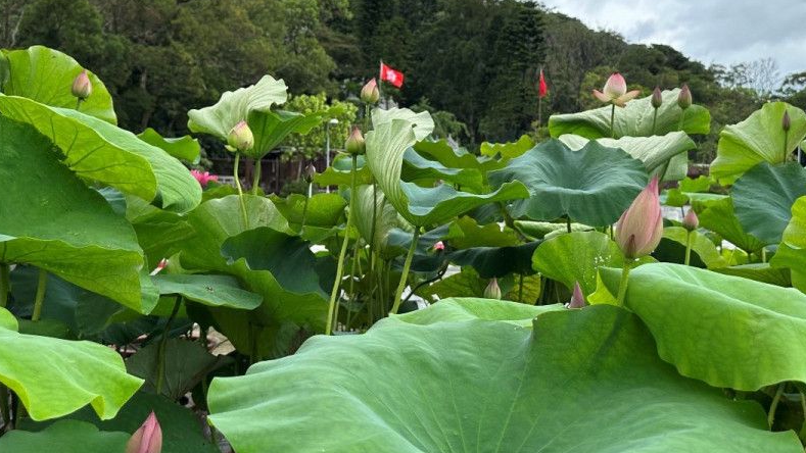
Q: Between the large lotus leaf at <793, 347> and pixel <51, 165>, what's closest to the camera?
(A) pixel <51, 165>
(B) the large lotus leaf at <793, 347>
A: (B)
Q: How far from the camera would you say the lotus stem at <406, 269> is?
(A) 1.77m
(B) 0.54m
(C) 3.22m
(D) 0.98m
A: (A)
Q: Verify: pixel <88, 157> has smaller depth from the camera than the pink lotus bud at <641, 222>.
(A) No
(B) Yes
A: (A)
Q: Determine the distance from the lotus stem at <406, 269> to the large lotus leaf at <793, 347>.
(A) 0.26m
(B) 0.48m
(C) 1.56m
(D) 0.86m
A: (D)
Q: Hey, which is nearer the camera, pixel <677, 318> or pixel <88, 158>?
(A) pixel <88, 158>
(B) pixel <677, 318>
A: (B)
